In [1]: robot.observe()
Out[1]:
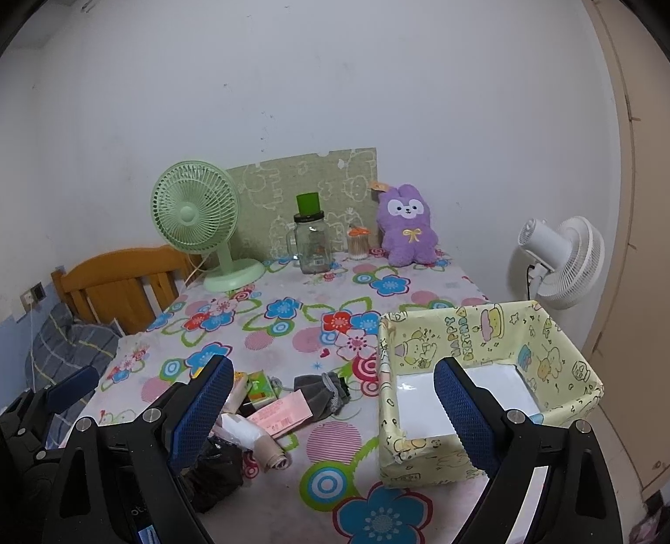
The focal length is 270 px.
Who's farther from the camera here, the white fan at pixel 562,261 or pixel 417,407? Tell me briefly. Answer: The farther one is the white fan at pixel 562,261.
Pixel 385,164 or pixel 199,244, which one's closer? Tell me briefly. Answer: Looks like pixel 199,244.
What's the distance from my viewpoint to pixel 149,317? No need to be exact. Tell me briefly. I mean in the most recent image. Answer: 854 millimeters.
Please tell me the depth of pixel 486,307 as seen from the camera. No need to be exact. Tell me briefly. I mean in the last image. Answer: Depth: 263 millimeters.
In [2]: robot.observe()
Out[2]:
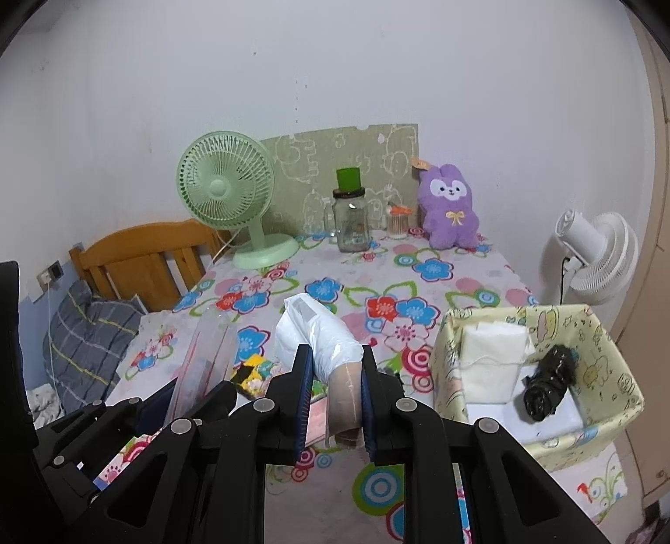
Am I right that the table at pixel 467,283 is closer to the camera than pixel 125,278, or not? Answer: Yes.
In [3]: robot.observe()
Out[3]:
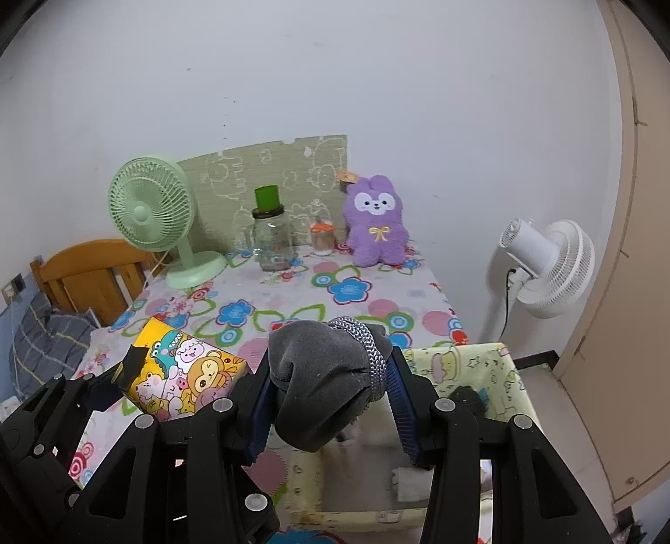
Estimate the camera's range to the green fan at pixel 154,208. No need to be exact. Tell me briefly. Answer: Around 437 millimeters.
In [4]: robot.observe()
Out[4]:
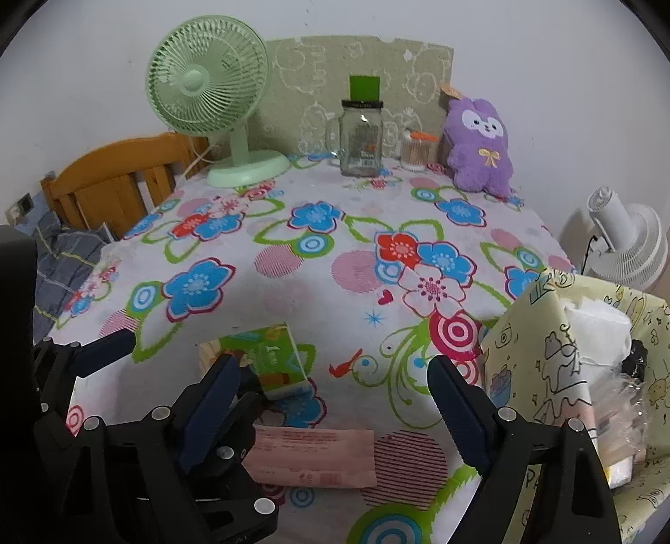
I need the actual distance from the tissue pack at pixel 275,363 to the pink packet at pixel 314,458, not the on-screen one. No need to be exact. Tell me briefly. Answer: Somewhere around 68 millimeters.
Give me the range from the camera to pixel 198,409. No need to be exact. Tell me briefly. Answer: Close to 70 millimeters.
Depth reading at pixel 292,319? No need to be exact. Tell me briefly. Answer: It's 227 millimeters away.
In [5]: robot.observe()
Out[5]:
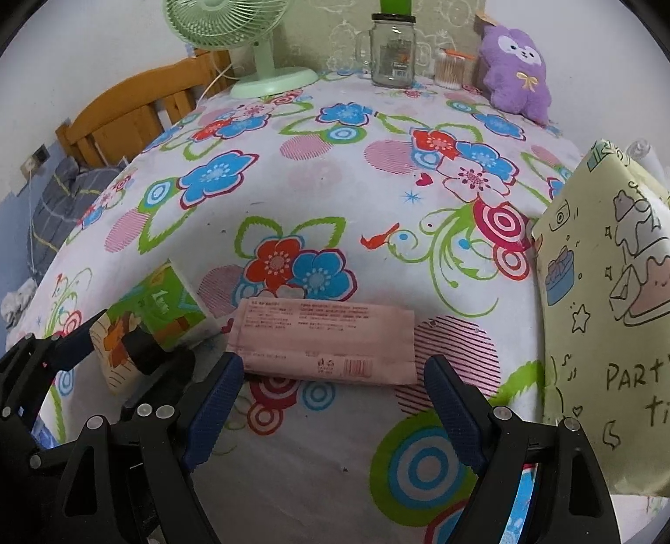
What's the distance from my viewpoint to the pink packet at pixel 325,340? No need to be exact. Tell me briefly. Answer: It's roughly 123 millimeters from the lens.
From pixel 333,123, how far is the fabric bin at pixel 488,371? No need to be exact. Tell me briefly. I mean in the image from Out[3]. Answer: Roughly 601 millimeters in a straight line.
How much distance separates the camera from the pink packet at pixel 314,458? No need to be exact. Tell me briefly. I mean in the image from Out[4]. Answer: It's about 133 millimeters away.
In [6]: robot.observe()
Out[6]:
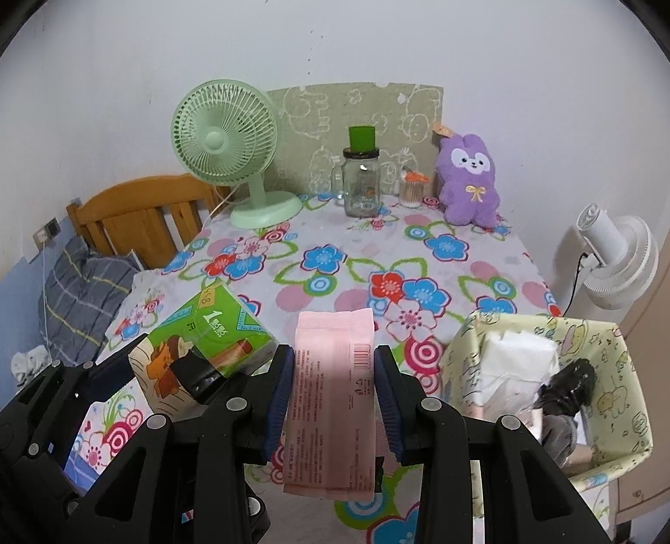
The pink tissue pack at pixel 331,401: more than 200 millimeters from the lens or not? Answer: No.
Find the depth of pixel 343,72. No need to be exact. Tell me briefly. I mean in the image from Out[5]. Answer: Its depth is about 459 millimeters.
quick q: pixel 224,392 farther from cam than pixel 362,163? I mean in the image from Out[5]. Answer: No.
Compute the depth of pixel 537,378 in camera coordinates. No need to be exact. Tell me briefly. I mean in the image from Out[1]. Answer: 222 millimeters, roughly.
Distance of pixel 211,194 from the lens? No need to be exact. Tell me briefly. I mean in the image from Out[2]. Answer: The depth is 481 millimeters.
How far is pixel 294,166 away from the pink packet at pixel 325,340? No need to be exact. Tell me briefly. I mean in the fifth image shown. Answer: It comes to 168 millimeters.
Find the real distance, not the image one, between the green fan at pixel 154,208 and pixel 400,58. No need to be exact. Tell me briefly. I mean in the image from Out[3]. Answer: They're about 654 millimeters apart.
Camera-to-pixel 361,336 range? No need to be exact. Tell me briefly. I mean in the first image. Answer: 405 millimeters or so.
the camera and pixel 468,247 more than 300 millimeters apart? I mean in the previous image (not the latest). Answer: No.
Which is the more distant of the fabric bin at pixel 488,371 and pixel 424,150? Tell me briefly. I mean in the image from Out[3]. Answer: Pixel 424,150 is farther.
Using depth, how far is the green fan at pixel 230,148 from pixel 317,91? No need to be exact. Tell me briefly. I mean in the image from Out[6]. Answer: approx 270 millimeters
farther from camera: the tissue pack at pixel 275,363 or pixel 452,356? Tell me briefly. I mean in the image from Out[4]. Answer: That would be pixel 452,356.
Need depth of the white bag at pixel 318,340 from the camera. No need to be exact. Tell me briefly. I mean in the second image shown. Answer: It's roughly 116 millimeters from the lens.
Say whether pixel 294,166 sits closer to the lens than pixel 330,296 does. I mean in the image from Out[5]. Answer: No.
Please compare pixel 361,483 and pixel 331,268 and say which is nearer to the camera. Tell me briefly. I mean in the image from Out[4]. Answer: I'd say pixel 361,483.
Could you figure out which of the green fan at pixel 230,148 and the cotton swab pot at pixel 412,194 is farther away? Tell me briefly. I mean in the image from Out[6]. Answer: The cotton swab pot is deeper.
